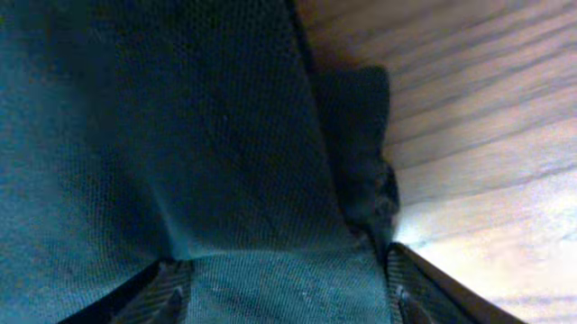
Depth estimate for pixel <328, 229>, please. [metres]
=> ~0.085 metres.
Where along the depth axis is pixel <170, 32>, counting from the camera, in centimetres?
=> ~6.3 centimetres.
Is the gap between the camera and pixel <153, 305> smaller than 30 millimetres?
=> No.
